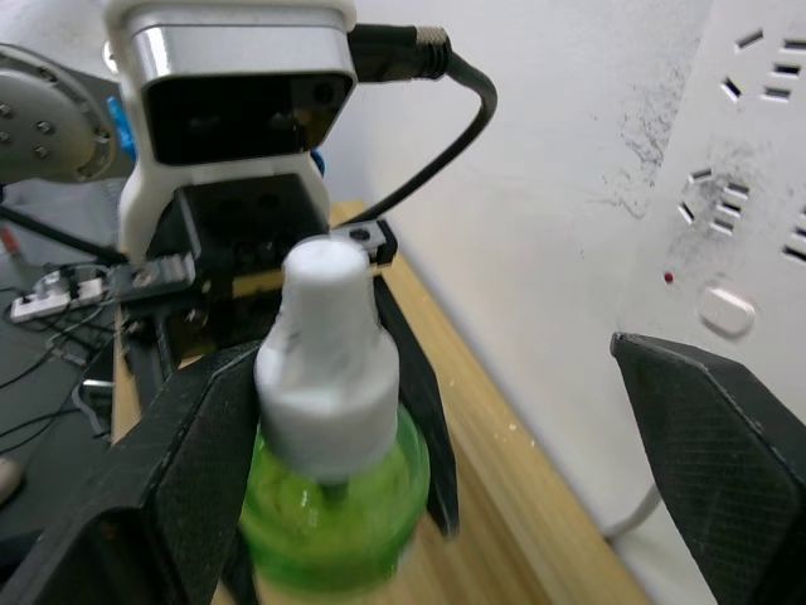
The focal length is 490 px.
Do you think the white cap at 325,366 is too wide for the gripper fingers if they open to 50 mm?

Nope

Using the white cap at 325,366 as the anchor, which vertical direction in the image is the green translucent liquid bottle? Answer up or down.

Down

